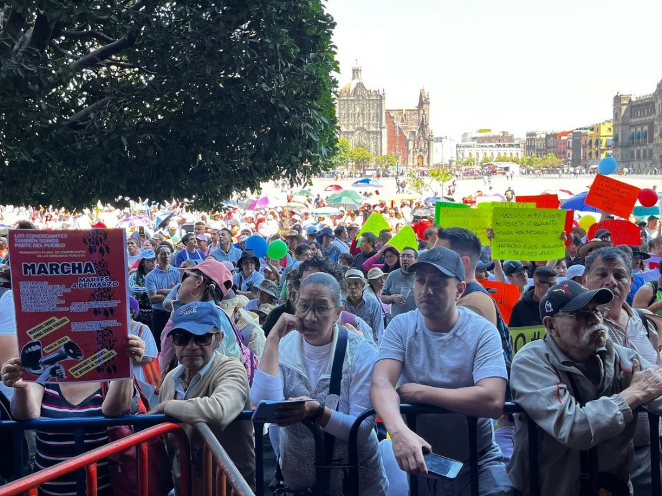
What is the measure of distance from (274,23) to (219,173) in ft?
5.61

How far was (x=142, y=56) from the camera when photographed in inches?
304

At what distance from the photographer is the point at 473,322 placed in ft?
10.1

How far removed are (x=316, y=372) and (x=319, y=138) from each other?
534 centimetres

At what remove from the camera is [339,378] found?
121 inches

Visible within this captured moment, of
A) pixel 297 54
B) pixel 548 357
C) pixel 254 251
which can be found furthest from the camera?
pixel 254 251

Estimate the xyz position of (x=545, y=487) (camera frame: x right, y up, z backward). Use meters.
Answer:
(0.86, -0.97, -2.86)

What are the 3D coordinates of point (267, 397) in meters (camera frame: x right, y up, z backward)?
(-0.27, -0.64, -3.06)

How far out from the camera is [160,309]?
25.4ft

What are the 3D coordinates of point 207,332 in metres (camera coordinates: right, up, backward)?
(-0.56, -0.38, -3.25)

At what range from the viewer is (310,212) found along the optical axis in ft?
93.5

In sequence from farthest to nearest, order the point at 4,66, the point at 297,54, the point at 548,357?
the point at 297,54, the point at 4,66, the point at 548,357

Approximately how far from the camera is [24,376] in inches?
112

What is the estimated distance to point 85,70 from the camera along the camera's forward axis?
337 inches

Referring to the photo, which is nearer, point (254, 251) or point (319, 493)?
point (319, 493)

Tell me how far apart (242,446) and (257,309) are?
3.95 meters

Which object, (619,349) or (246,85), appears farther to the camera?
(246,85)

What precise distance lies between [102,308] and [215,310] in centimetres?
70

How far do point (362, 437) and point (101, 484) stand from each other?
116 centimetres

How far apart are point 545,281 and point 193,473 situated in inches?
127

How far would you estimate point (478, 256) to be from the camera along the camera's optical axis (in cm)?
433

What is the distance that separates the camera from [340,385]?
121 inches

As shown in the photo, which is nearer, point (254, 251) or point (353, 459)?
point (353, 459)
